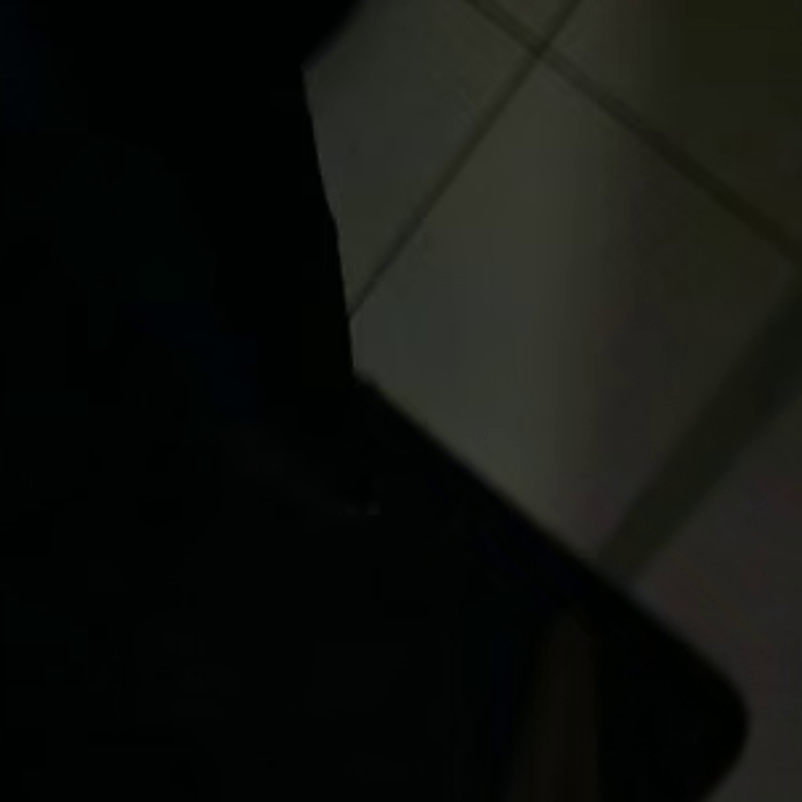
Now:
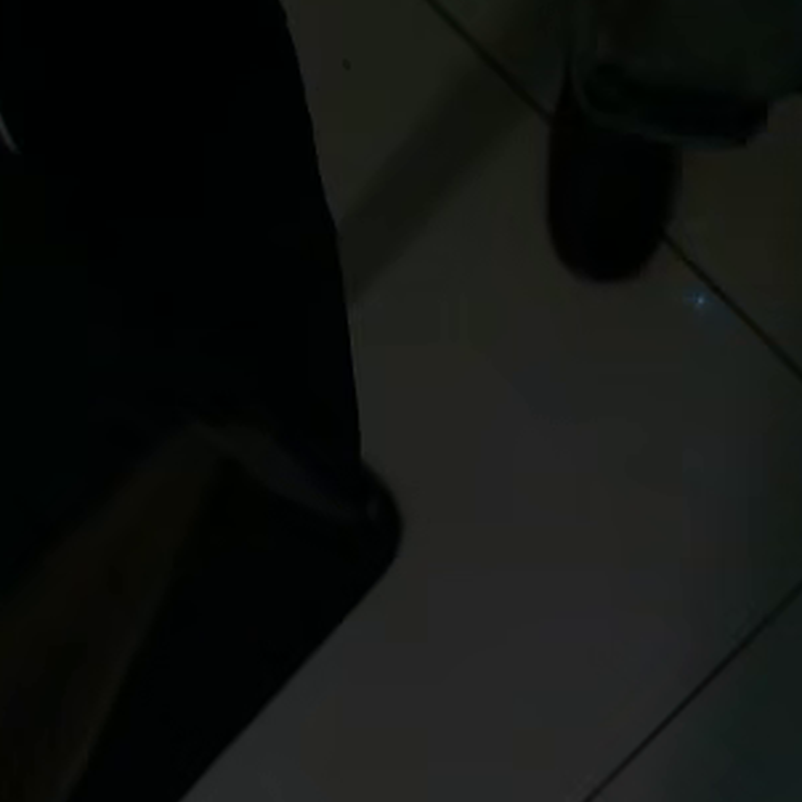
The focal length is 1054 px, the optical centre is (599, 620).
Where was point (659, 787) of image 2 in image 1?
out of view
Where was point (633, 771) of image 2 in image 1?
out of view
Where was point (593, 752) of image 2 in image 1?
out of view
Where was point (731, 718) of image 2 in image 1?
out of view
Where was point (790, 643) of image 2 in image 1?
out of view
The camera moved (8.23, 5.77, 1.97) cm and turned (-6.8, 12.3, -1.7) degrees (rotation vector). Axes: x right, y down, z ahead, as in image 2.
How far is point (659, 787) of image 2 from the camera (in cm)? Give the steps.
Match in image 1: out of view, so can't triangulate
Depth by eye ~ 70.1 cm
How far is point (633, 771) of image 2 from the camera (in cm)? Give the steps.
Match in image 1: out of view, so can't triangulate
Depth by eye ~ 69.7 cm
